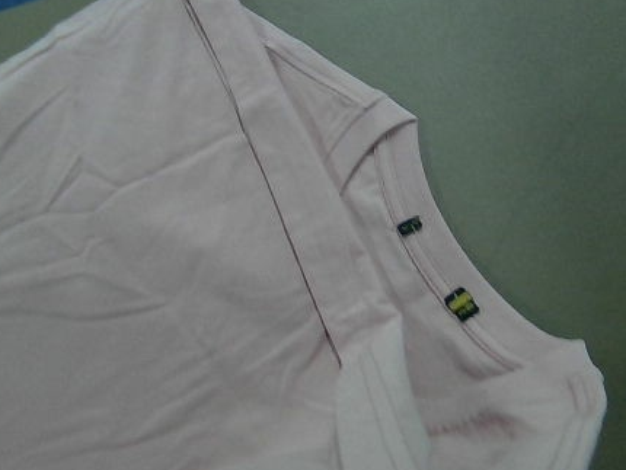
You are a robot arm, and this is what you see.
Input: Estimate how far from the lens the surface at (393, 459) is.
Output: approximately 270 mm
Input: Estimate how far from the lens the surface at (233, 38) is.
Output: approximately 386 mm
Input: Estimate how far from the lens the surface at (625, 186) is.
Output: approximately 347 mm
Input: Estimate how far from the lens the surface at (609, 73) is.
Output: approximately 360 mm
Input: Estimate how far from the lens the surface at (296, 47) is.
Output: approximately 382 mm
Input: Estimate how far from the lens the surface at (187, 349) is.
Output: approximately 347 mm
